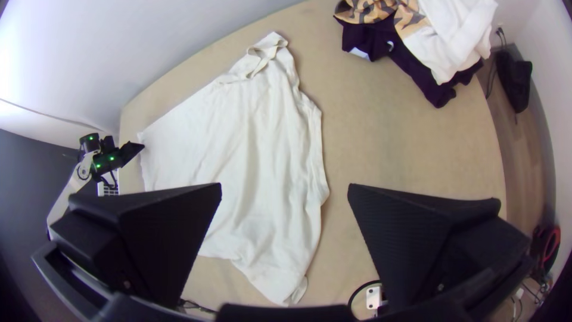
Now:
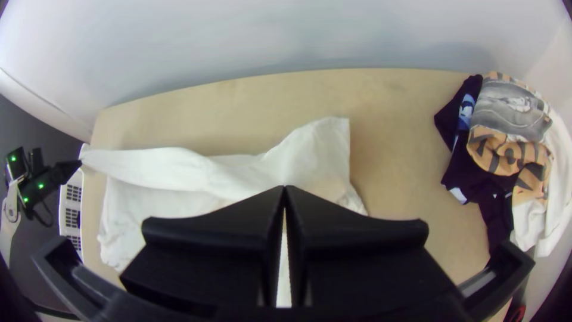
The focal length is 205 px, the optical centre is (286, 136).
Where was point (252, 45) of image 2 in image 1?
[215, 21]
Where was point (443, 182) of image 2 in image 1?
[344, 49]
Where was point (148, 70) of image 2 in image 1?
[155, 60]
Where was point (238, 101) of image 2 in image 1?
[215, 55]
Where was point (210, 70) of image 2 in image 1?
[195, 46]
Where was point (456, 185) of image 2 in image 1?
[353, 46]
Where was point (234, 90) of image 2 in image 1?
[212, 51]
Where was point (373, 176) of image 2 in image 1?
[297, 64]
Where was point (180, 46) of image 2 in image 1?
[172, 36]
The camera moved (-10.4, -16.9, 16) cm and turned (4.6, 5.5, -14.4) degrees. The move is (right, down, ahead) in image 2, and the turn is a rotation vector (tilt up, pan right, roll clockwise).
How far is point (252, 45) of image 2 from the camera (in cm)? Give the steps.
In image 1: (215, 21)
Lens distortion: too large to triangulate
Depth ≈ 34.0 cm
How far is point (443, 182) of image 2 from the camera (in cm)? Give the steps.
In image 1: (344, 49)
Lens distortion: too large to triangulate
Depth ≈ 21.2 cm
